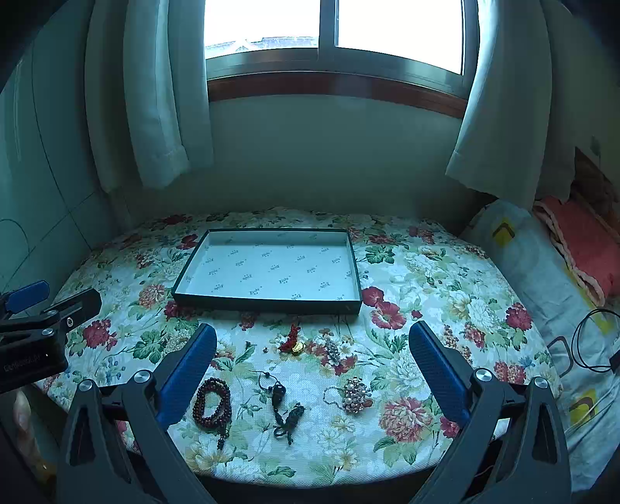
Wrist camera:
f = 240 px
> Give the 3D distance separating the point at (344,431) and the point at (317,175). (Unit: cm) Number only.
65.3
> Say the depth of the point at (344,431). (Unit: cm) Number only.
23.9
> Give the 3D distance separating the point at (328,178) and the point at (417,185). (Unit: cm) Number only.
30.1
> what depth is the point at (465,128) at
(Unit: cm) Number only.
45.6
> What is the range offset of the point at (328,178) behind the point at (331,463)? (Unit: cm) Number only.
49.2
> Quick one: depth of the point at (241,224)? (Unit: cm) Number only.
62.6
